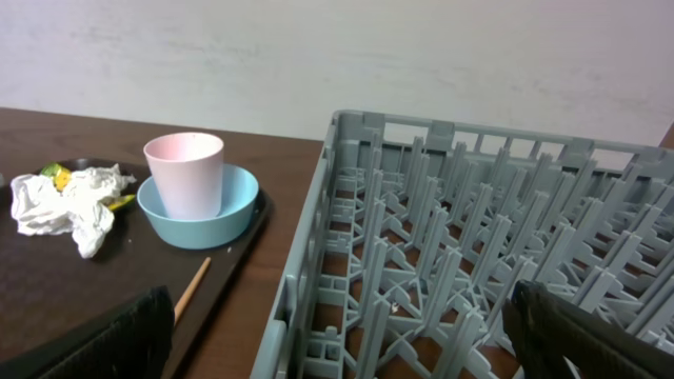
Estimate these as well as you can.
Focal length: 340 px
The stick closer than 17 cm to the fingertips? no
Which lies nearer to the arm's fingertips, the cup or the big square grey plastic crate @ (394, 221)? cup
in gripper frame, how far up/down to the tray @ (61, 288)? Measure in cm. 12.4 down
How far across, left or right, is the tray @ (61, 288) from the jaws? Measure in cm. 23.0 left
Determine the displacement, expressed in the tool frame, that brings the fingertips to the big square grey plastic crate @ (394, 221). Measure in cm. 6.7 right, then 12.6 down, then 26.9 forward
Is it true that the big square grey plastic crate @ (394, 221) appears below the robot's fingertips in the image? no
